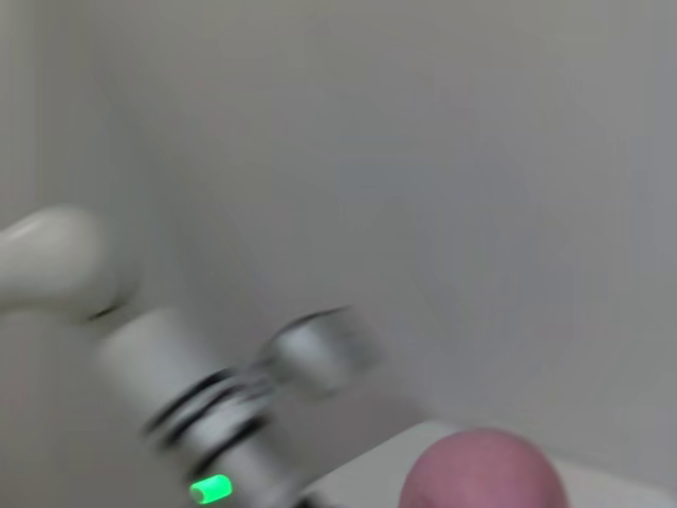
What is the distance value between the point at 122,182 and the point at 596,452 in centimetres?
84.7

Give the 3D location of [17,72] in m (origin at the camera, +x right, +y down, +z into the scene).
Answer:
(-0.538, -0.300, 1.060)

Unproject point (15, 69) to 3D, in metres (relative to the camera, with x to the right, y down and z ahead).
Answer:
(-0.541, -0.305, 1.059)

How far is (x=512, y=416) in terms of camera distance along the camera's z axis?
748mm

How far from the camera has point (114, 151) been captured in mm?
1096

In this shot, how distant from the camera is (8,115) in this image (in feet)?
3.51

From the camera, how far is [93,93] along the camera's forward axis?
3.530ft

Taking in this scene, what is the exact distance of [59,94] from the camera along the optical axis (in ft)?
3.51

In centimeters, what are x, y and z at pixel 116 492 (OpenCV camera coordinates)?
(-40.5, 42.0, 114.6)

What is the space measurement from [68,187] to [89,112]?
13.3 cm

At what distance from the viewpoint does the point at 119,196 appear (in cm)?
111.4

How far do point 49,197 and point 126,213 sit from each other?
12.7 cm

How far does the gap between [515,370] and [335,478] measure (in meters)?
0.30

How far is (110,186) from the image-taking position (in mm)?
1109

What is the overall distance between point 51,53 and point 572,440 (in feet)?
3.19

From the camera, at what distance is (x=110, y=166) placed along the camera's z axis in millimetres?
1101

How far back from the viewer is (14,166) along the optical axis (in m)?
1.08
